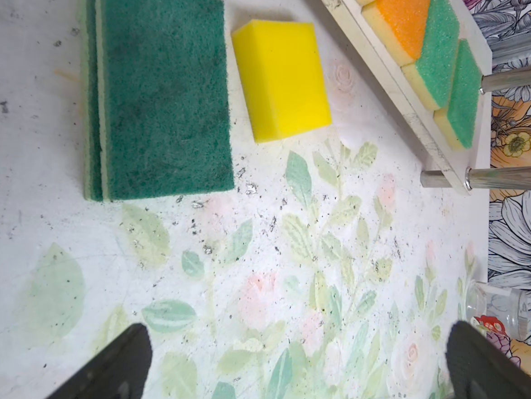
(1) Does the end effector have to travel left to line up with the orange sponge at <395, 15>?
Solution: nope
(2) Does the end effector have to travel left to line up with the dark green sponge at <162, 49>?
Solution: yep
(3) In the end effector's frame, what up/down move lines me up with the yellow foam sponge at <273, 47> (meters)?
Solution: 0.059 meters up
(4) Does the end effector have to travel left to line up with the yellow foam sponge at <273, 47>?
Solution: yep
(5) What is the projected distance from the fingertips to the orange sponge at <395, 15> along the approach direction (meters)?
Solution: ~0.225 meters
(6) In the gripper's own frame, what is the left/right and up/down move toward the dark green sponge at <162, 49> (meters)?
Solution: 0.074 meters left, then 0.066 meters up
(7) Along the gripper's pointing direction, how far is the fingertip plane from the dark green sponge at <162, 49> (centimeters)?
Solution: ~11.6 centimeters
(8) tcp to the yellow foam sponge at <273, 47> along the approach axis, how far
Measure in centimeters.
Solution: ~19.1 centimeters
